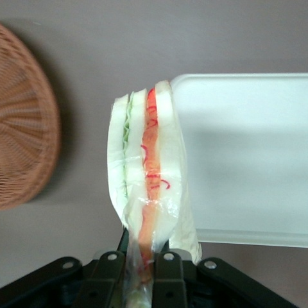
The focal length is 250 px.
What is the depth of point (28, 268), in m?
0.487
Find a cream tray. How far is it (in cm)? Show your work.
Position in the image: (281, 155)
Edge pixels: (270, 74), (270, 245)
Size in the image = 245 − 74 = 171 px
Real size ≈ 26.8 cm
Depth = focal length × real size ÷ size in the image = 250 × 26.8 ÷ 171 = 39.2 cm
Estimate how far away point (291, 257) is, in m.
0.413
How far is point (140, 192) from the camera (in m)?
0.140
